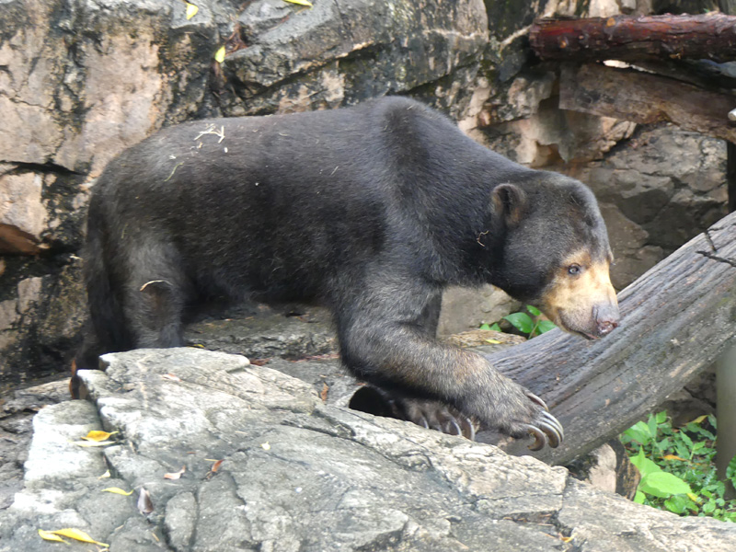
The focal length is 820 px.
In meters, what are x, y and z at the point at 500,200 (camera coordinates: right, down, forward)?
(0.68, -0.39, 4.20)

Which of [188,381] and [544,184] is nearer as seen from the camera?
[188,381]

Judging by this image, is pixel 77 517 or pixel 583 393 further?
pixel 583 393

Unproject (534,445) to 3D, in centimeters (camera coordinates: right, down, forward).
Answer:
(81, 82, 396)

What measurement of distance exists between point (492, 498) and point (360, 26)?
4.06 metres

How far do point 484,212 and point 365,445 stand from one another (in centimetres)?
169

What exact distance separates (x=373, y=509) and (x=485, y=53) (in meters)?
5.37

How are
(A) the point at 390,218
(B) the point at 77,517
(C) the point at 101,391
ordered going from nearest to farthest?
1. (B) the point at 77,517
2. (C) the point at 101,391
3. (A) the point at 390,218

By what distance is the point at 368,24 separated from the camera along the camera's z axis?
5926mm

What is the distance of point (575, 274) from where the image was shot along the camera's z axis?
409 centimetres

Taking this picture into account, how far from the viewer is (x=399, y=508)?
2.59m

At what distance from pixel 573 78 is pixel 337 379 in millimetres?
3904

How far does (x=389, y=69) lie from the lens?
6.20 metres

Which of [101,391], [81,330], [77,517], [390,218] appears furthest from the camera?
[81,330]

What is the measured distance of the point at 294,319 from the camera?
6.32 metres

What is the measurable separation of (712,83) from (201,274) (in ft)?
14.8

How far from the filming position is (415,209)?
167 inches

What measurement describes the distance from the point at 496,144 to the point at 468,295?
1.48 meters

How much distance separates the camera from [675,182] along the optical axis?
27.7 feet

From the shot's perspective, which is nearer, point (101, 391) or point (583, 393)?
point (101, 391)

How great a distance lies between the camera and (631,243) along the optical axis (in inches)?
340

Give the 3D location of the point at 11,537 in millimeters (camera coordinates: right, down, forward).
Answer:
(-986, 724, 2262)

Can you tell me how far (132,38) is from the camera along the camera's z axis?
200 inches
